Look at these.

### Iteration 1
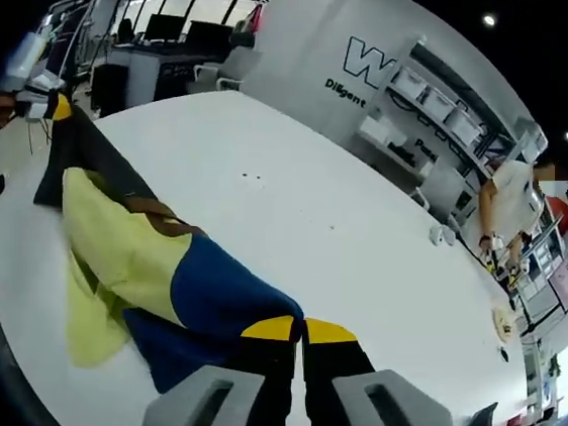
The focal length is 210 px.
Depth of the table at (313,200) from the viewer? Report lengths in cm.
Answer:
roughly 51.8 cm
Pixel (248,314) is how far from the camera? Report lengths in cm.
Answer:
roughly 12.7 cm
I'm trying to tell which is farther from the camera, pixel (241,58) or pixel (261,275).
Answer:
pixel (241,58)

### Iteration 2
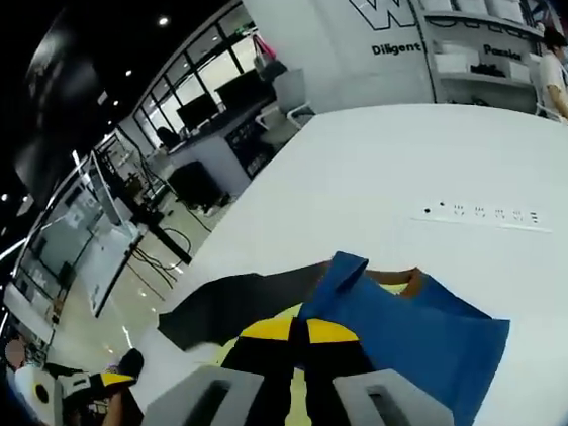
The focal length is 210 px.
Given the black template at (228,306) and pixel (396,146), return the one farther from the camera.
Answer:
pixel (396,146)
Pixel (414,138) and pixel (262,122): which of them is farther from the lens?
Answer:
pixel (262,122)

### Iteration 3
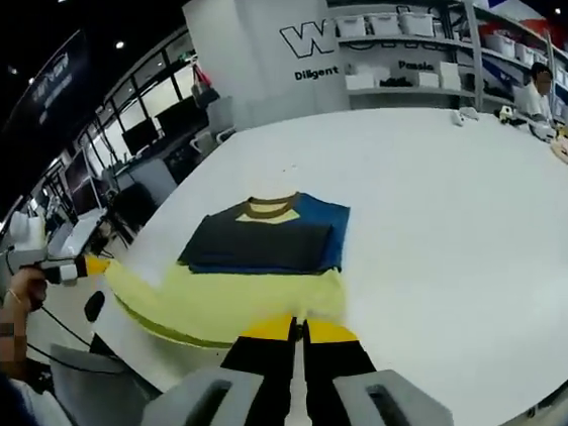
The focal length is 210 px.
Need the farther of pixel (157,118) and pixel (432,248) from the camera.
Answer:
pixel (157,118)
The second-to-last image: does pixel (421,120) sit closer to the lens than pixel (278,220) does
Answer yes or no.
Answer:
no
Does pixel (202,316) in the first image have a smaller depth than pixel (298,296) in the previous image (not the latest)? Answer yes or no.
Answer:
yes
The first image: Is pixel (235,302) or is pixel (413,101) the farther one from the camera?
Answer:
pixel (413,101)
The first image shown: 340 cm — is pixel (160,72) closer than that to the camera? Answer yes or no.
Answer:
yes
